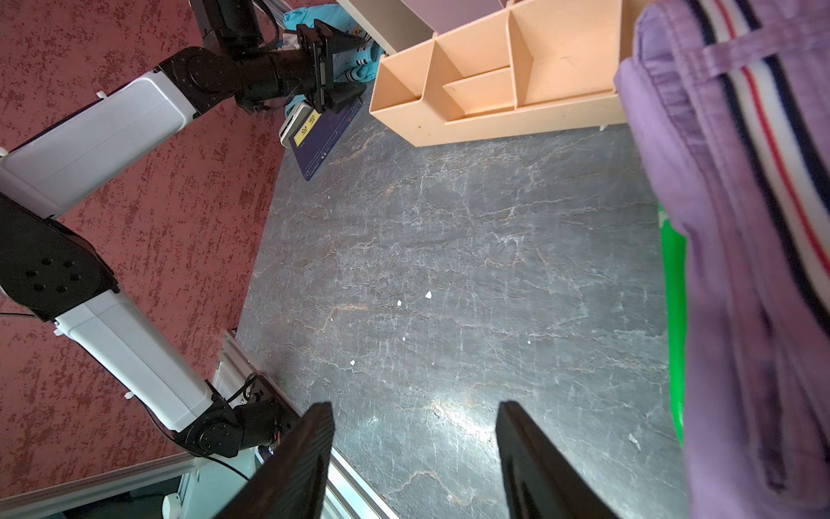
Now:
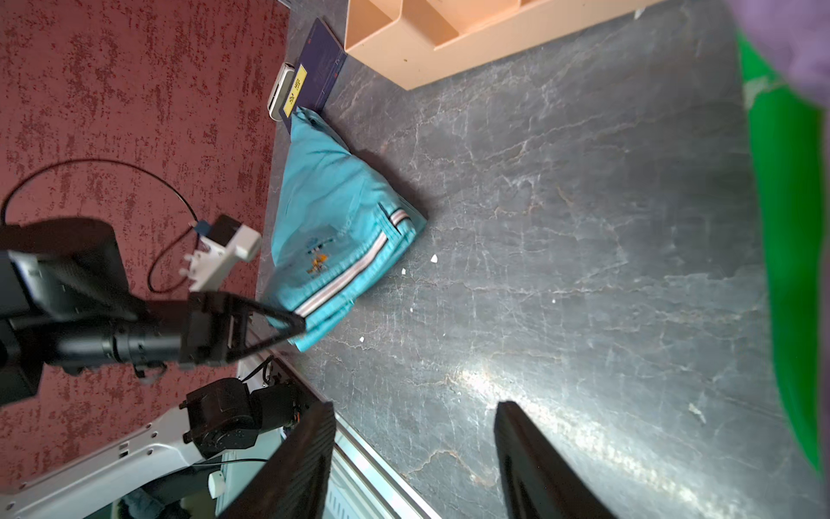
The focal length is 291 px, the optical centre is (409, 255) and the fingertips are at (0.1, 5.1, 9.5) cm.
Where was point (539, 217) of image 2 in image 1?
[521, 270]
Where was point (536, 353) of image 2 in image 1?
[512, 386]
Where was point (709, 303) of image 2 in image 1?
[645, 354]
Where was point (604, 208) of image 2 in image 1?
[572, 270]
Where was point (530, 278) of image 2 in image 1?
[510, 321]
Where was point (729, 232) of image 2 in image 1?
[660, 301]
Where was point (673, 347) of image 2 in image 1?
[619, 388]
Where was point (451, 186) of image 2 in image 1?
[448, 234]
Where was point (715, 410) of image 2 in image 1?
[647, 440]
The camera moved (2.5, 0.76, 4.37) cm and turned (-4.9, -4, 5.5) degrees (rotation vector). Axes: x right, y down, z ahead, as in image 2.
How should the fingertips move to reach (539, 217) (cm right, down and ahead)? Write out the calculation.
Match in image 1: (521, 270)
Lens distortion: small, but non-square pixels can throw off triangulation
Depth by eye ≈ 24.6 cm
Right of the camera = (x - centre x) · depth / focal length = (539 - 409) · 24.6 / 291 = 11.0 cm
Down from the camera = (y - centre y) · depth / focal length = (217 - 255) · 24.6 / 291 = -3.2 cm
Offset = (right, down, depth) - fingertips = (11.0, -3.2, 24.6) - (0.1, 5.1, 9.5) = (10.9, -8.3, 15.1) cm
Between the fingers? no
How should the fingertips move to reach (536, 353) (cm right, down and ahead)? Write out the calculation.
Match in image 1: (512, 386)
Lens distortion: small
Without the rotation = (512, 386) rotated by (4.9, 4, -5.5) degrees = (543, 349)
Parallax in x = 543 - 536 = 7 px, too small to triangulate
Depth by eye ≈ 24.2 cm
Right of the camera ≈ 10.6 cm
Down from the camera ≈ 7.6 cm
Offset = (right, down, depth) - fingertips = (10.6, 7.6, 24.2) - (0.1, 5.1, 9.5) = (10.5, 2.5, 14.7) cm
Between the fingers? no
